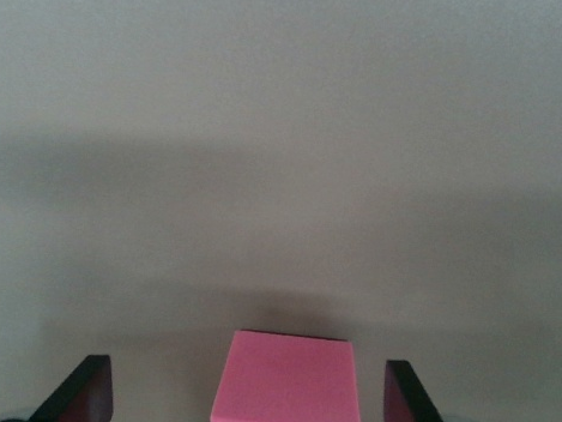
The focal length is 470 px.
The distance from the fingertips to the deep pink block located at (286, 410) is 3.5 cm.
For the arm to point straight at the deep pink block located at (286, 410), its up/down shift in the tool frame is 2.3 cm down.
